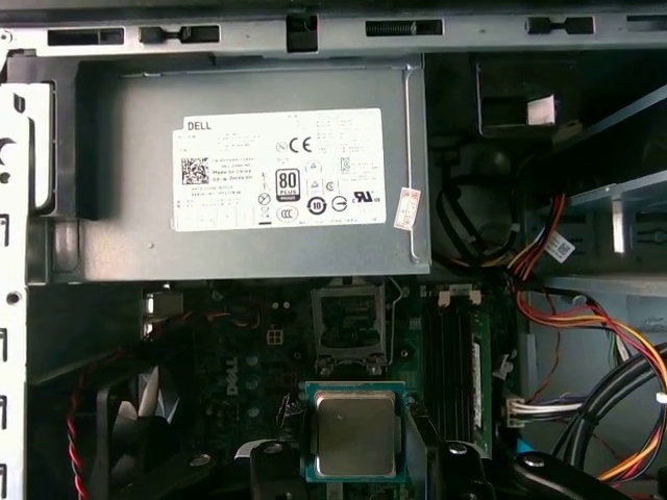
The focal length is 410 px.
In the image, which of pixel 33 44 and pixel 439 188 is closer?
pixel 33 44

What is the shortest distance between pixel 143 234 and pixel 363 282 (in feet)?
0.485

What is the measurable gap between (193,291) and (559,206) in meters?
0.248

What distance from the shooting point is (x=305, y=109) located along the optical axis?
153mm

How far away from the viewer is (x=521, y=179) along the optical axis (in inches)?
11.63

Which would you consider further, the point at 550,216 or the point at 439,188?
the point at 439,188

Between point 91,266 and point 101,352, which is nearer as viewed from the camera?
point 91,266

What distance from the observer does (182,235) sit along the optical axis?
15.1 centimetres

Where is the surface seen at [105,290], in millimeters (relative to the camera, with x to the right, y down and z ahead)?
(-117, 18, 209)

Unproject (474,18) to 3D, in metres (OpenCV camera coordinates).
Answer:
(0.050, -0.084, 0.144)

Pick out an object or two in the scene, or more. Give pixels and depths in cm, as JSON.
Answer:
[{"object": "socket", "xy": [349, 319], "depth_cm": 29.2}, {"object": "grey power supply", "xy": [250, 167], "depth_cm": 15.2}, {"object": "cpu", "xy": [355, 433], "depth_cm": 15.1}]

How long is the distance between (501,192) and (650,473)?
0.227 m

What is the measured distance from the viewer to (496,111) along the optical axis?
0.157m

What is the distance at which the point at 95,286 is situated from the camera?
19.9 centimetres

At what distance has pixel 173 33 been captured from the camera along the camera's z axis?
14.4cm

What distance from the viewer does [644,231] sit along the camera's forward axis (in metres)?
0.297

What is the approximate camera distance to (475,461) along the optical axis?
105mm

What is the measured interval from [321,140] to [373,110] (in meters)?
0.022
